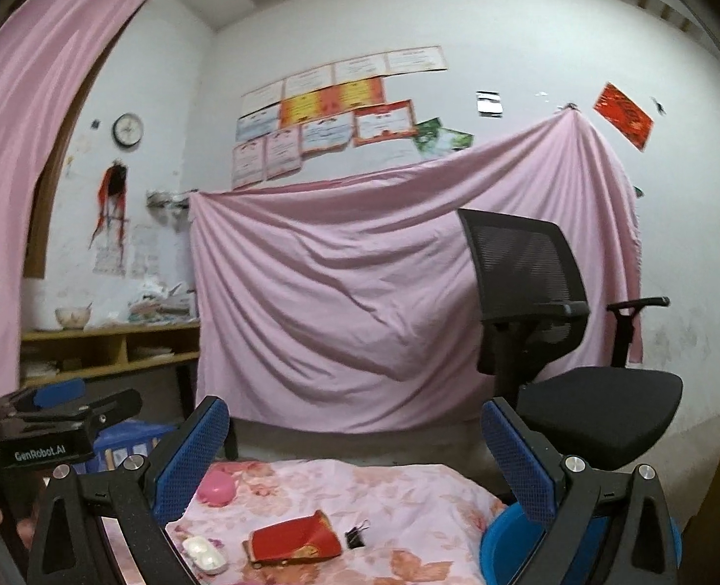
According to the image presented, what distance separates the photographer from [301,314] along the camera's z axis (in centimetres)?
114.9

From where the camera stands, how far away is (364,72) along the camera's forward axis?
4.018ft

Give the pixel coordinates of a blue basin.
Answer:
(515, 553)

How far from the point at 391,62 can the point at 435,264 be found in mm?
1073

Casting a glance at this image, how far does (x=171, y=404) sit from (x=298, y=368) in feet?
2.765

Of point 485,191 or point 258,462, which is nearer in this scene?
point 258,462

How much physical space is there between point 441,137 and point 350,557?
1.325 meters

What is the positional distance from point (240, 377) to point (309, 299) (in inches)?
18.11

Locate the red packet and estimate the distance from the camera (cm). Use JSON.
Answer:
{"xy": [300, 543], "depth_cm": 18.7}

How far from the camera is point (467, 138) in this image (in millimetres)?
1083

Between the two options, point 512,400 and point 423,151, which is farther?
point 423,151

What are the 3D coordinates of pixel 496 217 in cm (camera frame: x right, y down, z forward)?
(39.6, -22.2, 79.4)

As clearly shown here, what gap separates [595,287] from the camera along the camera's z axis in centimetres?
88.8

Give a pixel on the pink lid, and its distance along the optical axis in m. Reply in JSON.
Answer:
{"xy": [216, 489], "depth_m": 0.287}

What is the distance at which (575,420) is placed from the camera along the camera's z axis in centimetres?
39.5

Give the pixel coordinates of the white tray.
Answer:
[205, 555]

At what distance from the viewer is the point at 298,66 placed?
1.333m

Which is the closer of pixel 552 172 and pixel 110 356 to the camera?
pixel 110 356

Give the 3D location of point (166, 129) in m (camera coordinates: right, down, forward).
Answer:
(-1.144, -1.009, 1.343)

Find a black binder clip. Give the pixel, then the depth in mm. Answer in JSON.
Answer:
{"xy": [357, 536], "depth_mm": 233}

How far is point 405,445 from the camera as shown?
3.597ft

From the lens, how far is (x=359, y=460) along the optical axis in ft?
3.750
